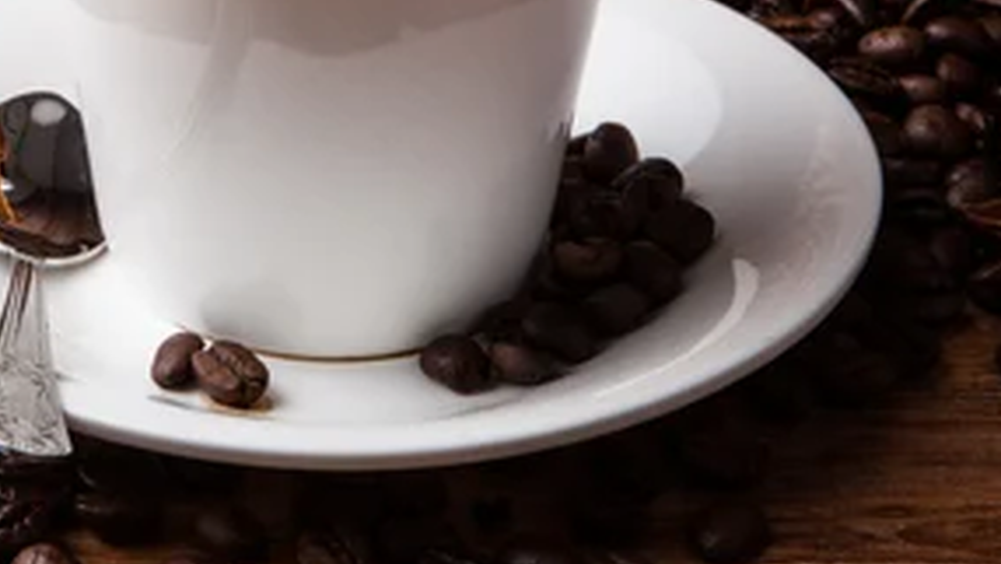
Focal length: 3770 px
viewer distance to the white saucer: 470 millimeters
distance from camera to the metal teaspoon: 496 millimeters
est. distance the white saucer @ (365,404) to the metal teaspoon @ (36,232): 53 millimeters
